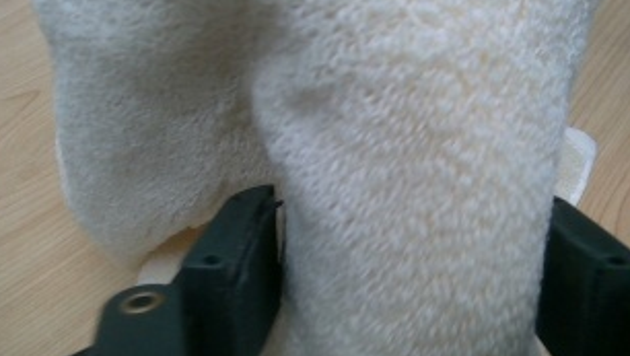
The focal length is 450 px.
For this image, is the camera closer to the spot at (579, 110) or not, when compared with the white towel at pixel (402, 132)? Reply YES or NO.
NO

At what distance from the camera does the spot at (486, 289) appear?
Measured from the camera, the spot at (486, 289) is 7 cm away.

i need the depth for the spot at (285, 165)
Relative to the camera, the spot at (285, 165) sits at a depth of 8 cm.

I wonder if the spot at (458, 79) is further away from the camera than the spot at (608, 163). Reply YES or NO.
NO

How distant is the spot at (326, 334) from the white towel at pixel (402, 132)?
As the crow flies, the white towel at pixel (402, 132) to the spot at (326, 334) is 4 cm.

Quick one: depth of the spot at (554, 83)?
Looking through the camera, the spot at (554, 83) is about 7 cm away.

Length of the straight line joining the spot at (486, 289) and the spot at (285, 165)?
The direct distance between the spot at (486, 289) and the spot at (285, 165) works out to 4 cm.

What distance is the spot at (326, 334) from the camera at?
The spot at (326, 334) appears at a camera distance of 8 cm.

